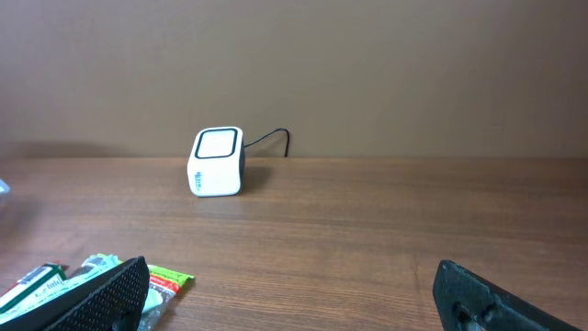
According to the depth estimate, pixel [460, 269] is 3 inches from the camera.
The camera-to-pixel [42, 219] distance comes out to 19 inches.
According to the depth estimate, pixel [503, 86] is 21 inches from the camera.
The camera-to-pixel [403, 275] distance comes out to 13 inches.
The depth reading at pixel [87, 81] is 26 inches.
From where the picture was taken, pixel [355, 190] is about 20 inches away.
